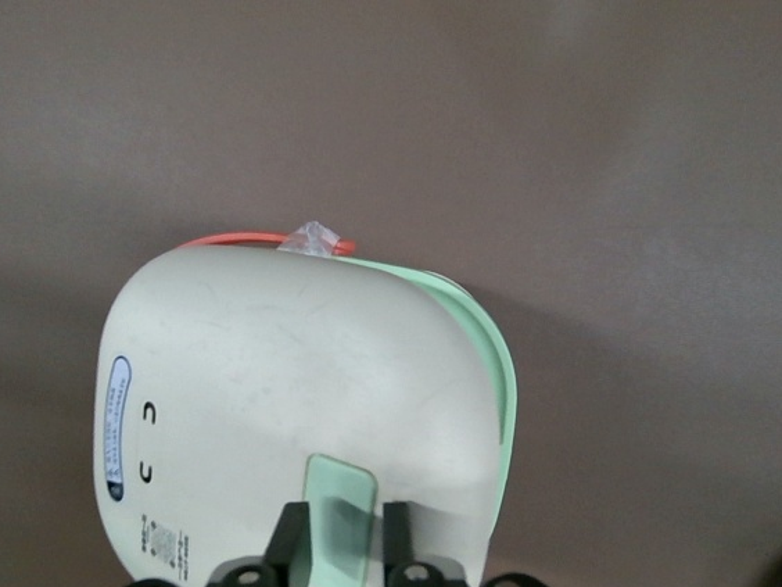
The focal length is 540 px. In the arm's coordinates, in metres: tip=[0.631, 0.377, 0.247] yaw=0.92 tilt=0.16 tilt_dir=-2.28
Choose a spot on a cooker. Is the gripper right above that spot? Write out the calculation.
Cooker: at (280, 389)
Where the gripper would land: (349, 517)
Error right in the picture ~ -0.024 m
Error up in the picture ~ 0.035 m
Picture right, in the arm's axes = (cos(yaw), sin(yaw)) = (cos(0.92), sin(0.92)) = (0.606, 0.796)
Picture up, in the arm's axes = (-sin(yaw), cos(yaw)) = (-0.796, 0.606)
Move = error right * picture right + error up * picture up = -0.024 * (0.606, 0.796) + 0.035 * (-0.796, 0.606) = (-0.042, 0.002) m
Target = tip + move = (0.631, 0.377) + (-0.042, 0.002) = (0.589, 0.379) m
Length of the move = sqrt((-0.042)**2 + 0.002**2) = 0.042 m
Lined up (within 0.02 m)? 0.042 >= 0.02, so no
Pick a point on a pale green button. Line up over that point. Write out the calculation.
Pale green button: at (340, 486)
Where the gripper would land: (349, 517)
Error right in the picture ~ -0.003 m
Error up in the picture ~ 0.009 m
Picture right, in the arm's axes = (cos(yaw), sin(yaw)) = (cos(0.92), sin(0.92)) = (0.606, 0.796)
Picture up, in the arm's axes = (-sin(yaw), cos(yaw)) = (-0.796, 0.606)
Move = error right * picture right + error up * picture up = -0.003 * (0.606, 0.796) + 0.009 * (-0.796, 0.606) = (-0.009, 0.003) m
Target = tip + move = (0.631, 0.377) + (-0.009, 0.003) = (0.622, 0.380) m
Length of the move = sqrt((-0.009)**2 + 0.003**2) = 0.009 m
Lined up before the move (within 0.02 m)? 0.009 < 0.02, so yes
